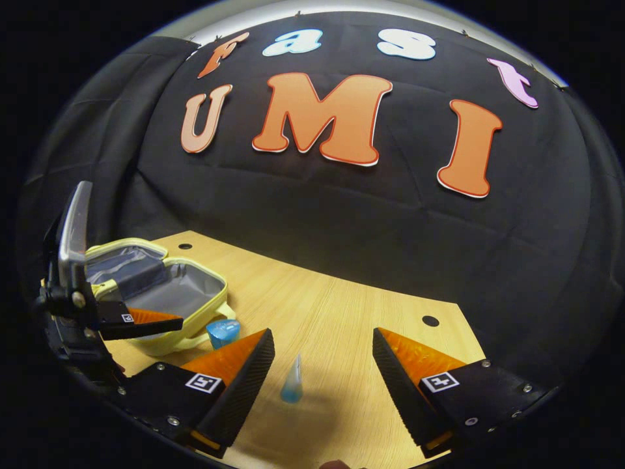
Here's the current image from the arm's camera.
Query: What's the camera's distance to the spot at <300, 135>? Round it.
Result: 50 cm.
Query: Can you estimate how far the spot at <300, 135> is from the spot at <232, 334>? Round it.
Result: 53 cm.
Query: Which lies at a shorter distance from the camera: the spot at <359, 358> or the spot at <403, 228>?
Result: The spot at <359, 358>.
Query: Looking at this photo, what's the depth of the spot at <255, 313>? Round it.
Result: 42 cm.
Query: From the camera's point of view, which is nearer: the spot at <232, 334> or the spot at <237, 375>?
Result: The spot at <237, 375>.
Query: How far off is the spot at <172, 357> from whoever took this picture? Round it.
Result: 24 cm.
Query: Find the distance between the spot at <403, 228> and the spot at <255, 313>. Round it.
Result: 43 cm.
